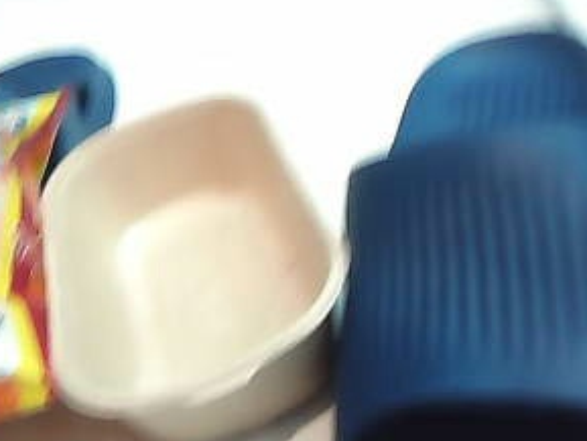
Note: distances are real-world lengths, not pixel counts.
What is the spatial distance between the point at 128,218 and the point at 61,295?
0.093 meters

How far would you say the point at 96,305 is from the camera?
386 mm

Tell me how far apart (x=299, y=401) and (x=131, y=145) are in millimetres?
165

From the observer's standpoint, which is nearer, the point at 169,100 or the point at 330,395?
the point at 330,395

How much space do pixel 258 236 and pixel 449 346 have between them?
0.163 m

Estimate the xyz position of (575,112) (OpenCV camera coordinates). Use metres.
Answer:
(0.110, -0.043, 0.377)

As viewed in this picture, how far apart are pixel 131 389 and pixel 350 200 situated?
114 millimetres

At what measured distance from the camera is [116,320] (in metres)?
0.392

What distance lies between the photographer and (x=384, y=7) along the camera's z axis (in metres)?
0.561

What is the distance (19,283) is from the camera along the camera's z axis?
35.9 centimetres

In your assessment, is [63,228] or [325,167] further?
[325,167]

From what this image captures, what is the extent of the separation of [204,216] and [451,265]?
186 millimetres

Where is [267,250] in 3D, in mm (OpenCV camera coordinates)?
(-12, 13, 413)

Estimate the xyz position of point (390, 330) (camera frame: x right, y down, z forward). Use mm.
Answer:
(29, 32, 288)

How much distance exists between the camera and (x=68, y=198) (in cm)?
42.1

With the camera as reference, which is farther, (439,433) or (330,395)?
(330,395)

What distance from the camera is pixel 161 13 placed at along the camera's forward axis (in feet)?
2.190

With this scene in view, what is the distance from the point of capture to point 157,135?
0.443 metres

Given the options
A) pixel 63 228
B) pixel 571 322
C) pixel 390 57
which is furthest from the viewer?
pixel 390 57

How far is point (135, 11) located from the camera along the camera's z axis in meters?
0.688

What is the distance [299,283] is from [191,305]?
0.163 ft

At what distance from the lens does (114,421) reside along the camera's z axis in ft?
1.199

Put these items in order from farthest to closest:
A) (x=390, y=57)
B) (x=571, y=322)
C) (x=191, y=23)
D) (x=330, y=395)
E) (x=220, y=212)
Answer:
(x=191, y=23) > (x=390, y=57) > (x=220, y=212) > (x=330, y=395) > (x=571, y=322)
